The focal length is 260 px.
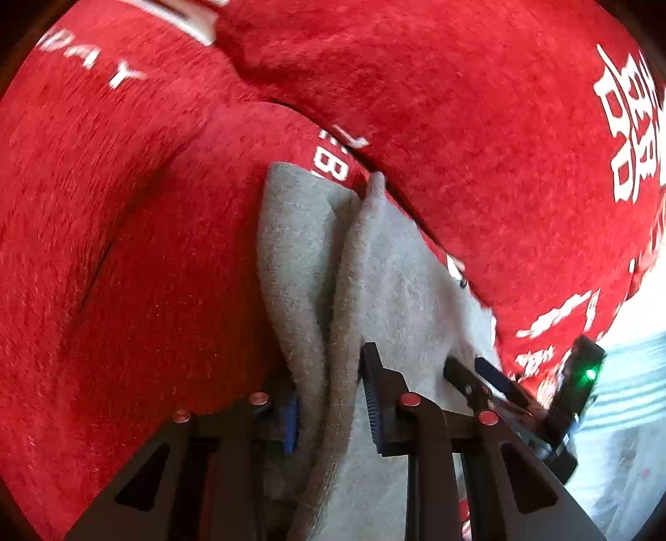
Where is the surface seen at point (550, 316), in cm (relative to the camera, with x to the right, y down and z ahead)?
(46.8, 7.1, 41.1)

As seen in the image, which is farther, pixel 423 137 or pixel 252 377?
pixel 423 137

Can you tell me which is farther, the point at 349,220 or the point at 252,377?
the point at 349,220

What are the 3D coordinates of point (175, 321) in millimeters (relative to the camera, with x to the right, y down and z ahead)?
(-65, 15, 91)

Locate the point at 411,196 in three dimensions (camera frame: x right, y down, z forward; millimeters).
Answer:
(76, -87, 238)

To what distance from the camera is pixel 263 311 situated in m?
0.116

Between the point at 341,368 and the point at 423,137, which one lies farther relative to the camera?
the point at 423,137

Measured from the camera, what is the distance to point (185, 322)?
9.3cm

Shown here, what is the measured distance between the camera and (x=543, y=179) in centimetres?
18.0

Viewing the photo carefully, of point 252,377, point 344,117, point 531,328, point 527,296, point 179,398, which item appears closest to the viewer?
point 179,398

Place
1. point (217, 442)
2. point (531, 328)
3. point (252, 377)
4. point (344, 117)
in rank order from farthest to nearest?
point (531, 328), point (344, 117), point (252, 377), point (217, 442)

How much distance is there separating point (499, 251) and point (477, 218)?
71 millimetres

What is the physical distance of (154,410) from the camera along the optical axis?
0.074 metres

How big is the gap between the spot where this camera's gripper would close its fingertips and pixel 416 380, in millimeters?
73

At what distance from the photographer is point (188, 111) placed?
11.9 centimetres

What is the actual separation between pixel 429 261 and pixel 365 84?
17.0cm

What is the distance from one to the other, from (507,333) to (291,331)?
0.582 meters

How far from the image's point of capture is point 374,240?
159 mm

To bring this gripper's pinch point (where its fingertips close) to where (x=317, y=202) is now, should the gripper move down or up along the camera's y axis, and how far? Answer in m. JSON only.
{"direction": "up", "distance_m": 0.077}

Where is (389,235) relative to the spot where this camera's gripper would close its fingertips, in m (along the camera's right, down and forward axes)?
(0.040, -0.070, 0.054)

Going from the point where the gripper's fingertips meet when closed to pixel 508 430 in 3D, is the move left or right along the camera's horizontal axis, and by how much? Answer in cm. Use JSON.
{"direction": "right", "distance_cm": 5.3}

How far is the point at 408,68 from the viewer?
132 mm

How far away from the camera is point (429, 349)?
191mm

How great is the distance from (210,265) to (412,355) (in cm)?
13.8

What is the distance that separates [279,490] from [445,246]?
0.993ft

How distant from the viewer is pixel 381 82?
14.6 cm

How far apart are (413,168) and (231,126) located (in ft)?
0.512
